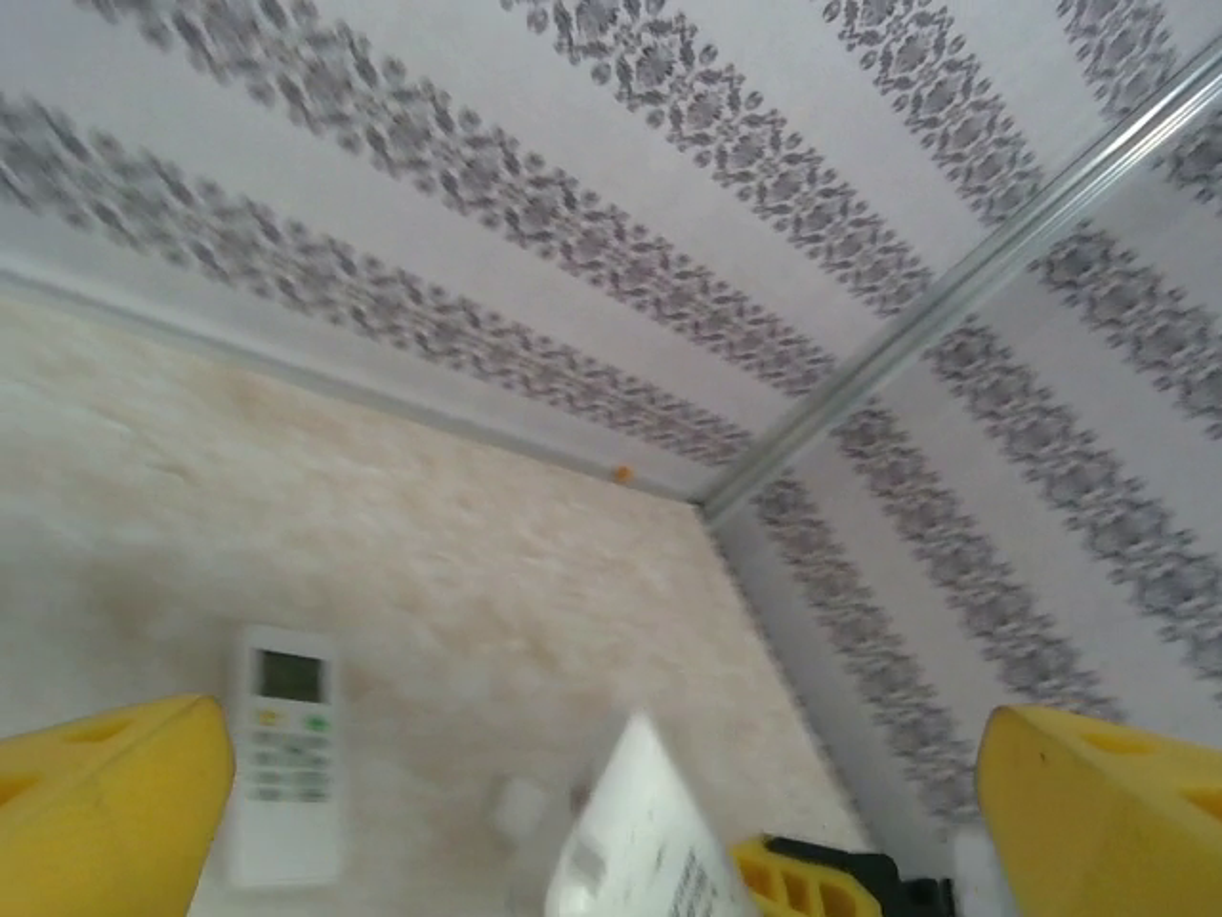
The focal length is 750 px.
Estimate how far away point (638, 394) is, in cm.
79.7
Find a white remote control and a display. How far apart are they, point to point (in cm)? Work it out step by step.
White remote control: pixel (287, 715), depth ≈ 38.1 cm
Display: pixel (291, 677), depth ≈ 39.8 cm
Offset in the image plane ≈ 1.6 cm
Depth offset = 39.8 - 38.1 = 1.7 cm
Distance = √(offset in the image plane² + depth offset²) = √(1.6² + 1.7²) = 2.3 cm
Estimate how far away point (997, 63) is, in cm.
62.9
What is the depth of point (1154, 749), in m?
0.077
